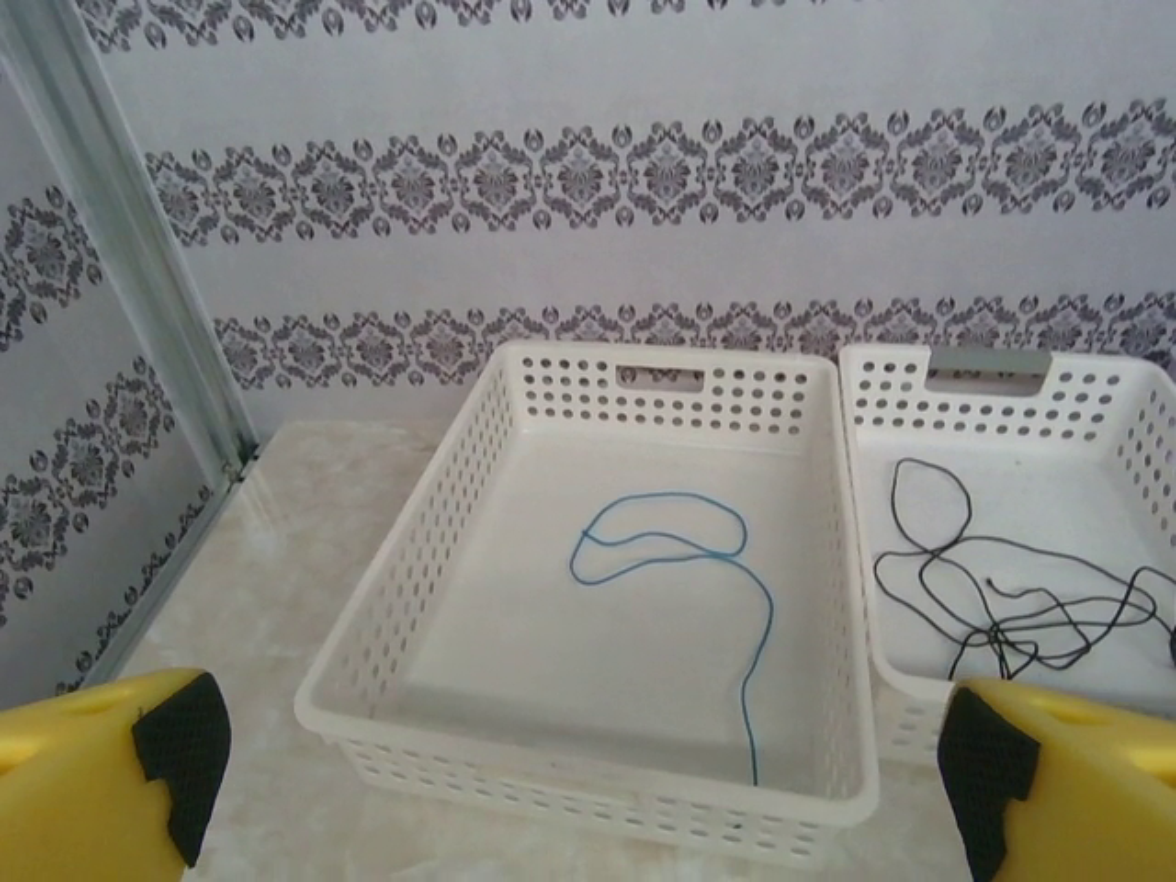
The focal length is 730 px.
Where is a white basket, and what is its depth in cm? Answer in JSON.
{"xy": [474, 678], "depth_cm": 42.4}
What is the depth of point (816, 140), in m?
0.476
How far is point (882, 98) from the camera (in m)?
0.457
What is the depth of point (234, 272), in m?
0.566
